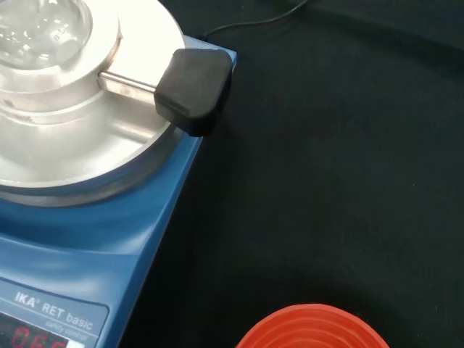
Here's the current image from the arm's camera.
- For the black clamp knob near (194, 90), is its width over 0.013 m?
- Yes.
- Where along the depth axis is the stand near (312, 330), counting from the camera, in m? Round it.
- Approx. 0.24 m.
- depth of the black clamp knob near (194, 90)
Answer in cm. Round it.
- Approx. 20 cm.
